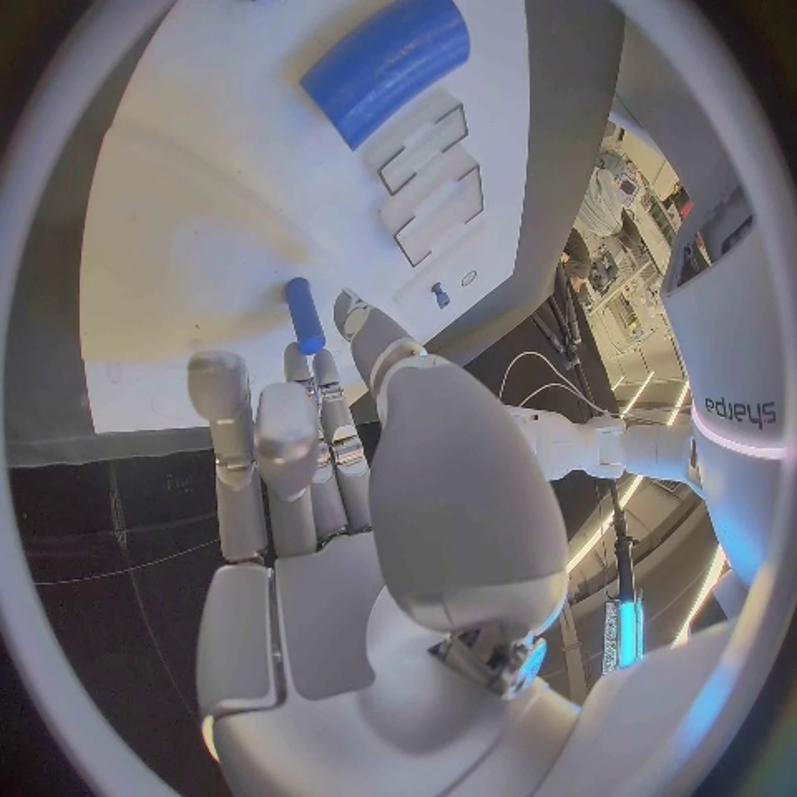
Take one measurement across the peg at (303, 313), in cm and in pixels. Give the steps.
Actual size ≈ 4.6 cm
Endpoints: (294, 278), (315, 355)
Apparent size = √((315 − 294)² + (355 − 278)²) = 80 px
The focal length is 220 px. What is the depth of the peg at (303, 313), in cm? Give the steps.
Distance from the camera = focal length × actual size / apparent size = 220 × 4.6 / 80 = 12.6 cm
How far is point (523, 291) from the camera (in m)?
0.407
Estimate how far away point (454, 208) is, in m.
0.130
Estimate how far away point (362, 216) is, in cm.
12.5
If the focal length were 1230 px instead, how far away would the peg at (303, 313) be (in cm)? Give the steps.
Distance from the camera = focal length × actual size / apparent size = 1230 × 4.6 / 80 = 70.7 cm
